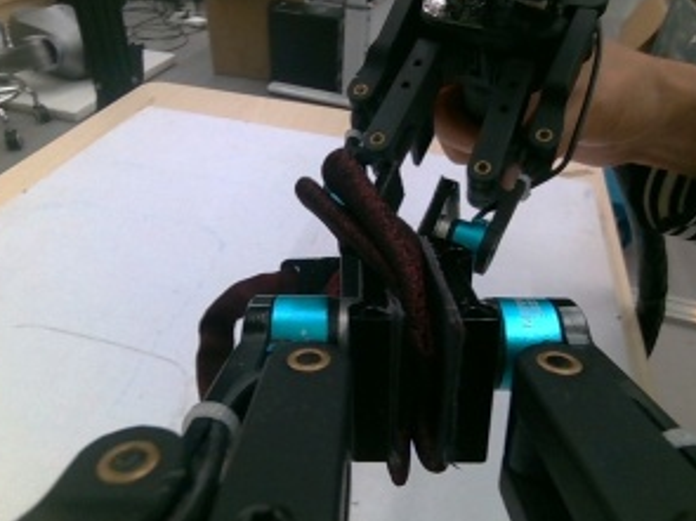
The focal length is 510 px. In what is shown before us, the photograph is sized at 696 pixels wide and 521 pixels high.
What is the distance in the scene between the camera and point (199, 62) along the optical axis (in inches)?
91.71

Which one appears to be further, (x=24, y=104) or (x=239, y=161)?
(x=24, y=104)

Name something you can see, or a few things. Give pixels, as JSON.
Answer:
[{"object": "bow tie", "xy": [406, 291]}]

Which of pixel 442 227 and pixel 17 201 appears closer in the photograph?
pixel 442 227

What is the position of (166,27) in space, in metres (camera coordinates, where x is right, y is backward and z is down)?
(-0.956, -2.679, -1.231)

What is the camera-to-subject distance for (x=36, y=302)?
0.353 m

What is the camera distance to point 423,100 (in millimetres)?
189

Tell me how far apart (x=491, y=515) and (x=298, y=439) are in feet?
0.794

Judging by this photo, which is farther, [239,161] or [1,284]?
[239,161]

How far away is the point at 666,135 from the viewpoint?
24.7 cm

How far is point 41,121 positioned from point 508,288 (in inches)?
77.16

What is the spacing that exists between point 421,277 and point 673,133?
22.4cm

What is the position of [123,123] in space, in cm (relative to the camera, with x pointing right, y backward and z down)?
(-24.4, -55.7, -14.9)

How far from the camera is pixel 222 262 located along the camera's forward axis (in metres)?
0.393

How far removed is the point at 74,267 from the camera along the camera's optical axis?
380 mm

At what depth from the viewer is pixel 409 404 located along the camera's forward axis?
0.289ft

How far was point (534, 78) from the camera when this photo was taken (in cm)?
17.4
